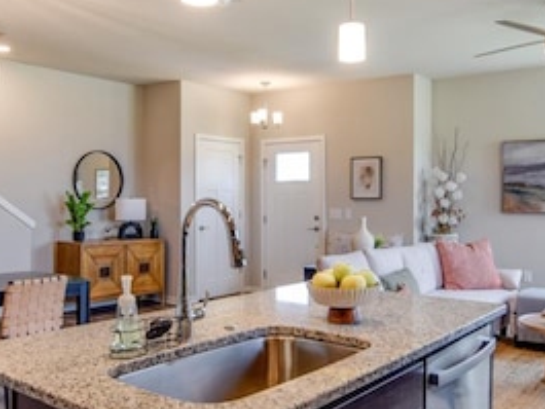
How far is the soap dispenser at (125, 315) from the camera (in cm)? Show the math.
Opposite edges: (131, 274), (118, 356)
Actual size ≈ 22.6 cm
Size in the image = √((131 - 118)² + (356 - 274)²) = 83 px
Focal length ≈ 610 px
Distance = focal length × actual size / size in the image = 610 × 22.6 / 83 = 166.1 cm
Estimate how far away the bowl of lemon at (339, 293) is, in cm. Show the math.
Opposite edges: (308, 285), (379, 285)
Actual size ≈ 24.2 cm
Size in the image = 379 - 308 = 71 px
Distance = focal length × actual size / size in the image = 610 × 24.2 / 71 = 207.9 cm
